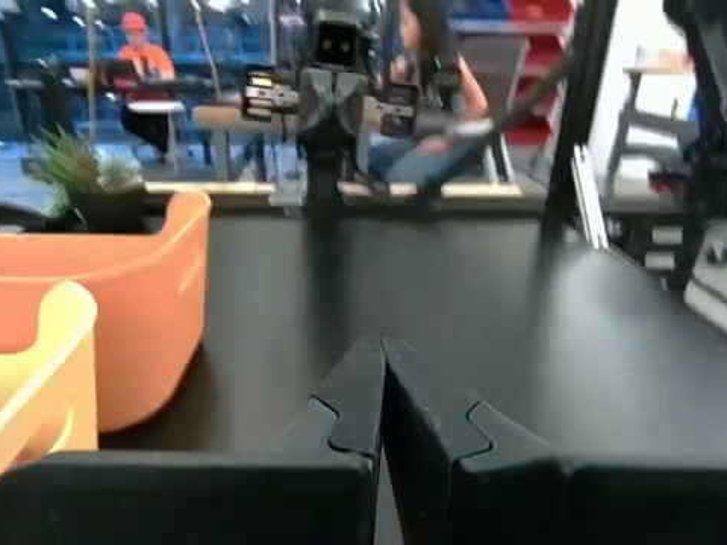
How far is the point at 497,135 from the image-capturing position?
28.18 inches

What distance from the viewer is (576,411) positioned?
32.9 centimetres

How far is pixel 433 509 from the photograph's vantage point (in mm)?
68

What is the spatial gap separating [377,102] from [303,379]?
1.062 feet

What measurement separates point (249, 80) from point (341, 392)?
48.7cm

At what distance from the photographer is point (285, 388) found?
1.117 ft

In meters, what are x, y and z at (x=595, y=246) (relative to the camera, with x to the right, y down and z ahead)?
(0.266, -0.030, 0.577)

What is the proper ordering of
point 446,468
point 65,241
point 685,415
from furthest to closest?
point 65,241, point 685,415, point 446,468

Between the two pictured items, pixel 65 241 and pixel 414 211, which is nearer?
pixel 65 241

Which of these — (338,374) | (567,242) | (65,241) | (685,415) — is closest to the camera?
(338,374)

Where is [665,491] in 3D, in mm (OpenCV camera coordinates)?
(22, 16, 36)

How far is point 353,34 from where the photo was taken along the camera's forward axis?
0.496 metres

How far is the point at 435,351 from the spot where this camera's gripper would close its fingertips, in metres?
0.281

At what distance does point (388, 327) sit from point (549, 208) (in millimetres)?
391

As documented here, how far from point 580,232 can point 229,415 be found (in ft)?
1.592

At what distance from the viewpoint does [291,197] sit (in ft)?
2.344

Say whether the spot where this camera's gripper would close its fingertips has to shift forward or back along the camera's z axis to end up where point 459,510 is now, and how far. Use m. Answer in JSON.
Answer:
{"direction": "back", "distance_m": 0.051}

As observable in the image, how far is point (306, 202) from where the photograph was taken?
69.3cm

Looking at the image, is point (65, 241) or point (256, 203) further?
point (256, 203)

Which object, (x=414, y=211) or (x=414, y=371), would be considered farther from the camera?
(x=414, y=211)

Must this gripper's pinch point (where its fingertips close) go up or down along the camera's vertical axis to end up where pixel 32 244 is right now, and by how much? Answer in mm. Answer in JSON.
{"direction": "up", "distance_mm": 45}

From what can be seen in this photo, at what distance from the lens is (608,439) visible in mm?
307

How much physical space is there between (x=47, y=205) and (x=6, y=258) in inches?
9.60

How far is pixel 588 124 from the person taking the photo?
26.91 inches

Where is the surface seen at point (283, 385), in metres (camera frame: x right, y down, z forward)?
(-0.056, 0.080, 0.342)

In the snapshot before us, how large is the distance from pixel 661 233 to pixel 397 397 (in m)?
0.786

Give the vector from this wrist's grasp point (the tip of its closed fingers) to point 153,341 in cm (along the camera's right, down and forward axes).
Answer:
(-13.2, 2.2, 18.1)
